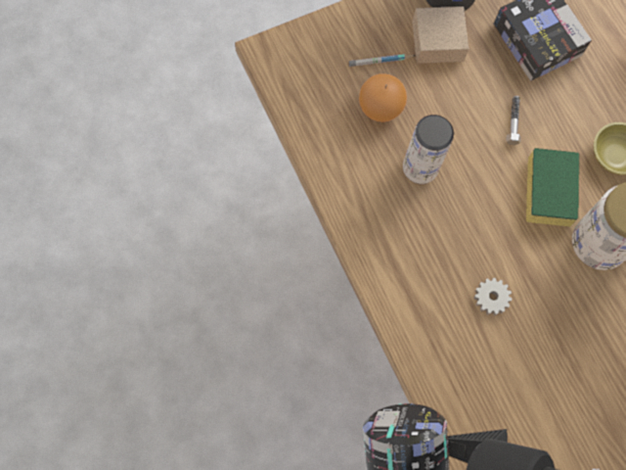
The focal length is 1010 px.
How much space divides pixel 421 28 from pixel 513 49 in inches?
5.90

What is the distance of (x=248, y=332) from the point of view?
2032mm

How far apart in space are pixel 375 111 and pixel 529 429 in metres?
0.496

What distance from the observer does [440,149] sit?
1.358 metres

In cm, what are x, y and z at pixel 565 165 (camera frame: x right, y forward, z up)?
(36.5, 146.3, 10.0)

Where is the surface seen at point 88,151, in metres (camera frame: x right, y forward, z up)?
(-0.473, 2.134, 0.176)

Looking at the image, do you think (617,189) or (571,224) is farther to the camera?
(571,224)

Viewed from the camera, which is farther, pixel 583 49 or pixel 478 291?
pixel 583 49

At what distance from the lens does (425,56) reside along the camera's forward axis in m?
1.521

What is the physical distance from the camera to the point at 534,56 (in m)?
1.499

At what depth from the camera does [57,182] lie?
2109 millimetres

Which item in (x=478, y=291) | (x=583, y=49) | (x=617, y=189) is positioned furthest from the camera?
(x=583, y=49)

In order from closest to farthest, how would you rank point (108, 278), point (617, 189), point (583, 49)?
point (617, 189)
point (583, 49)
point (108, 278)

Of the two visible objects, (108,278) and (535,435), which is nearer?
(535,435)

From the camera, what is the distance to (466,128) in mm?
1513

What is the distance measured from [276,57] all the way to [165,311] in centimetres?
70.0

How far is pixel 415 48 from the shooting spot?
1.548 metres

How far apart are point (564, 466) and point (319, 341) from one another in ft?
2.457

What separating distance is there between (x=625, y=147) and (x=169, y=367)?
97.9 centimetres

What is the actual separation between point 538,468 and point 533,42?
77.4cm

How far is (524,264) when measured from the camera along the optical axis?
145.2 cm

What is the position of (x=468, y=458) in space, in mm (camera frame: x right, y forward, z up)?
(158, 1029, -227)

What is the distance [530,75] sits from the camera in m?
1.534
